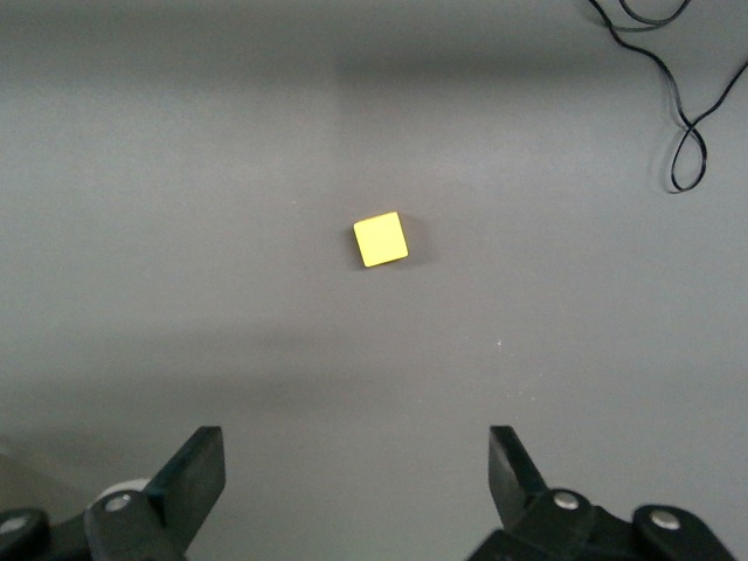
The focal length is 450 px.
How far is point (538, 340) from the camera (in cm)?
56.6
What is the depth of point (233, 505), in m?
0.625
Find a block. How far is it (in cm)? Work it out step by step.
Location: (380, 236)
Endpoints: (374, 216), (387, 262)
Size in pixels = √((387 - 374)² + (262 - 216)²) = 48 px
Actual size ≈ 5.3 cm
Depth = focal length × actual size / size in pixels = 450 × 5.3 / 48 = 49.7 cm
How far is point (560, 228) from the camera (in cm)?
54.1
